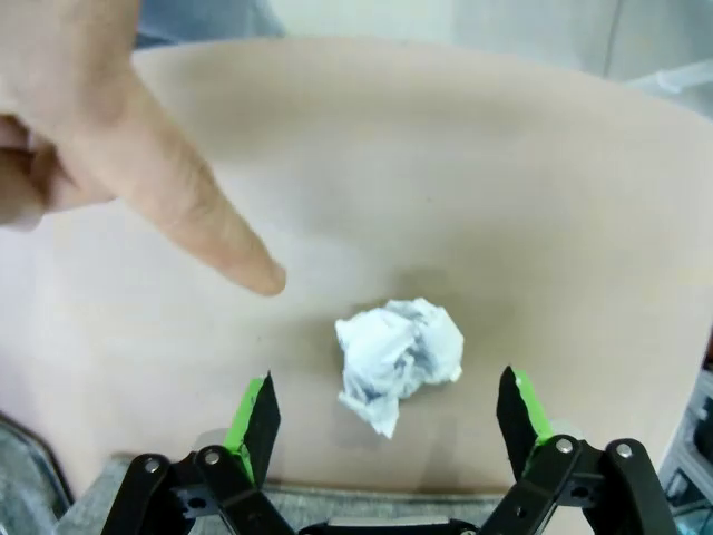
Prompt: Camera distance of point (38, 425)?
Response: 23.0 cm.

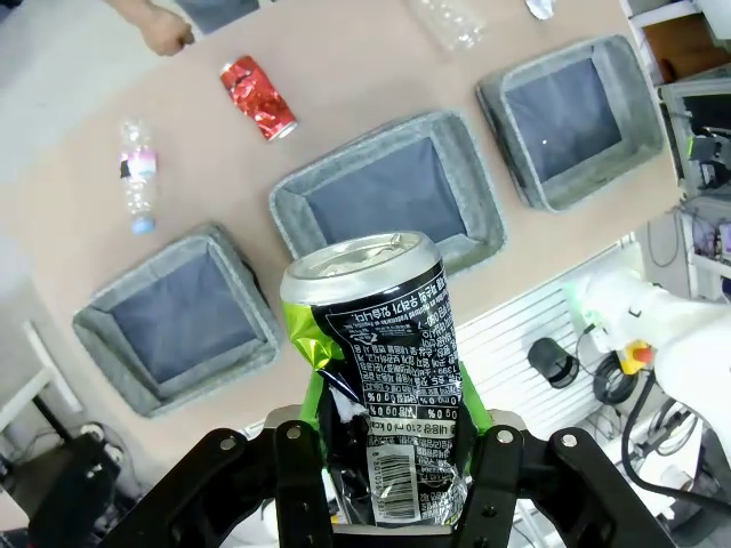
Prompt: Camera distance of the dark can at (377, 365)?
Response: 11.7 cm.

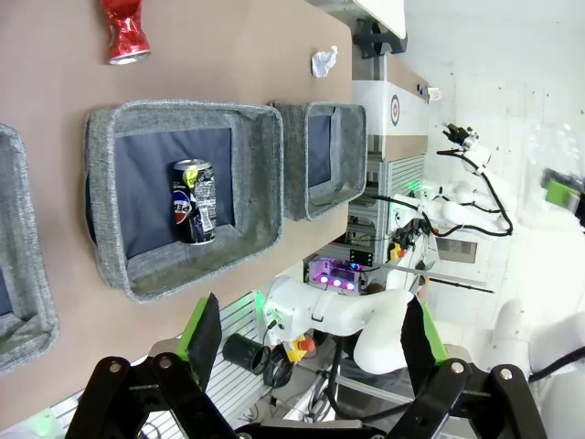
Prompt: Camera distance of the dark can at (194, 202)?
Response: 43.1 cm.

